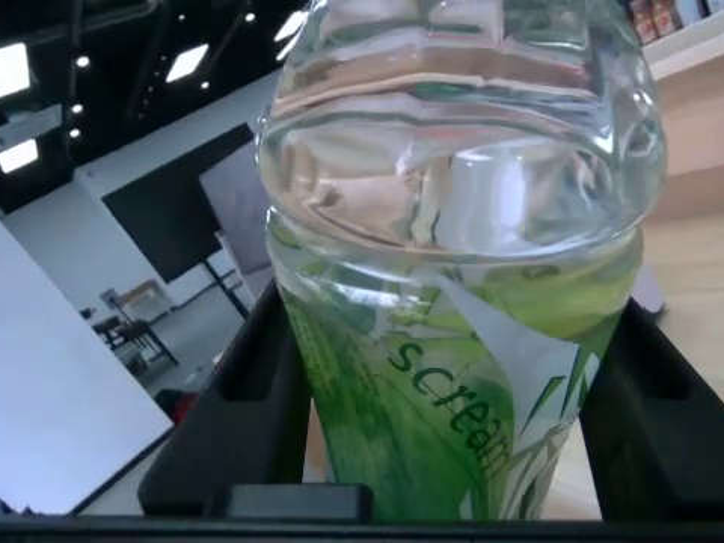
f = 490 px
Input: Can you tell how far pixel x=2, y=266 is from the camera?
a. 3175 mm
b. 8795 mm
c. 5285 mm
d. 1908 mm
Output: a. 3175 mm
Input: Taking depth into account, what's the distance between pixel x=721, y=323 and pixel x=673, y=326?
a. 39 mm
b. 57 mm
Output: a. 39 mm
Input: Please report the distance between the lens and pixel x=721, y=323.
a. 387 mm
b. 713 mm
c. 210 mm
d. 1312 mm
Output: a. 387 mm
